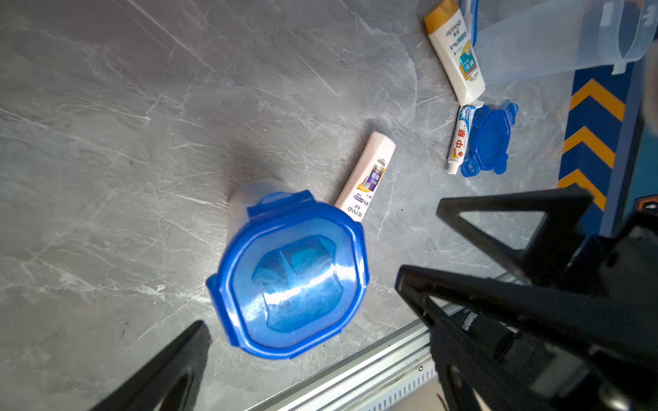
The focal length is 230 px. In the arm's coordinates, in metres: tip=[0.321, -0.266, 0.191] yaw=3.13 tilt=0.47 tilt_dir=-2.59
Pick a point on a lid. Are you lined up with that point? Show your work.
Lid: at (291, 273)
Where the gripper would land: (302, 296)
Offset right in the image ≈ -0.004 m
Offset up in the image ≈ 0.012 m
Image right, in the arm's axes = (cos(yaw), sin(yaw)) = (cos(3.13), sin(3.13)) = (-1.000, 0.012)
Image up, in the arm's axes = (-sin(yaw), cos(yaw)) = (-0.012, -1.000)
Move = offset right * image right + offset up * image up = -0.004 * (-1.000, 0.012) + 0.012 * (-0.012, -1.000) = (0.004, -0.012) m
New position = tip + move = (0.321, -0.266) + (0.004, -0.012) = (0.325, -0.278) m
Distance to move = sqrt(0.004^2 + (-0.012)^2) = 0.013 m
Lined up (within 0.02 m)? 0.013 < 0.02, so yes
